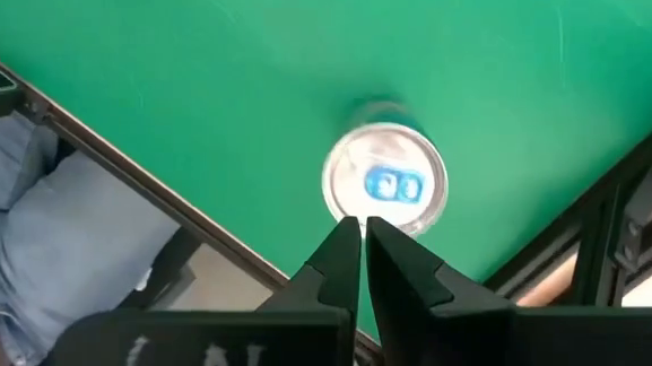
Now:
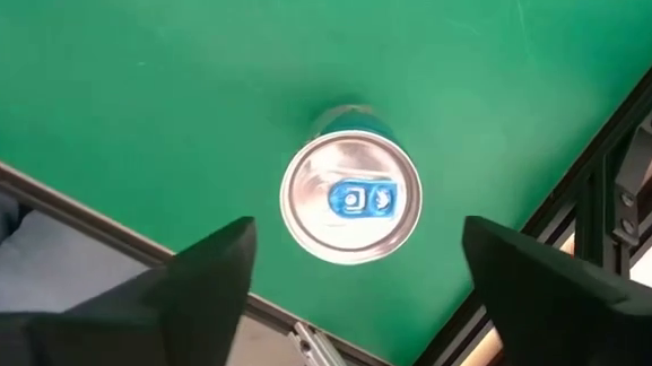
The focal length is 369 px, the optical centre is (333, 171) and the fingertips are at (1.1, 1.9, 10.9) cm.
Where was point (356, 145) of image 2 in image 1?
[395, 138]
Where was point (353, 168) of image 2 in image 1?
[389, 157]
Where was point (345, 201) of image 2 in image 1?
[378, 185]
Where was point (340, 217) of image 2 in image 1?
[373, 199]
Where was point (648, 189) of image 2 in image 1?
out of view
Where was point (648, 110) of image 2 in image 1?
out of view
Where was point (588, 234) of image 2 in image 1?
[590, 255]
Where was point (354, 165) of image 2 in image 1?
[390, 155]
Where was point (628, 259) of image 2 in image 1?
[624, 285]
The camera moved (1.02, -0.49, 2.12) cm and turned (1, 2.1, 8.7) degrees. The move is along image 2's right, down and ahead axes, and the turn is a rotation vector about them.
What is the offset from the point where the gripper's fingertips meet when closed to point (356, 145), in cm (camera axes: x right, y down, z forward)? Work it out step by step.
Same point in image 1: (395, 138)
Lens distortion: small
With the camera's turn undone = (395, 138) rotated by (-1, -2.1, -8.7) degrees = (376, 137)
Disparity in x = 376 − 356 = 20 px
Pixels from centre = 376 − 333 = 43 px
Depth = (focal length × move right − pixels from centre × move ahead) ÷ disparity = (369 × 1.02 − 43 × 2.12) ÷ 20 = (376.38 − 91.16) ÷ 20 = 285.22 ÷ 20 = 14.3 cm
Right of the camera = (x − centre x) × depth ÷ focal length = (356 − 333) × 14.3 ÷ 369 = 0.9 cm
Down from the camera = (y − centre y) × depth ÷ focal length = (145 − 171) × 14.3 ÷ 369 = -1.0 cm
From the fingertips = (right, down, depth) − fingertips = (0.9, -1.0, 14.3) − (1.1, 1.9, 10.9) = (-0.2, -2.9, 3.4) cm
Between the fingers? no
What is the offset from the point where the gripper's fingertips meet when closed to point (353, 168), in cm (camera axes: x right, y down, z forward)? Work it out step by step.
Same point in image 1: (389, 157)
Lens distortion: small
With the camera's turn undone = (389, 157) rotated by (-1, -2.1, -8.7) degrees = (373, 156)
Disparity in x = 373 − 353 = 20 px
Pixels from centre = 373 − 333 = 40 px
Depth = (focal length × move right − pixels from centre × move ahead) ÷ disparity = (369 × 1.02 − 40 × 2.12) ÷ 20 = (376.38 − 84.8) ÷ 20 = 291.58 ÷ 20 = 14.6 cm
Right of the camera = (x − centre x) × depth ÷ focal length = (353 − 333) × 14.6 ÷ 369 = 0.8 cm
Down from the camera = (y − centre y) × depth ÷ focal length = (168 − 171) × 14.6 ÷ 369 = -0.1 cm
From the fingertips = (right, down, depth) − fingertips = (0.8, -0.1, 14.6) − (1.1, 1.9, 10.9) = (-0.3, -2.0, 3.7) cm
Between the fingers? no
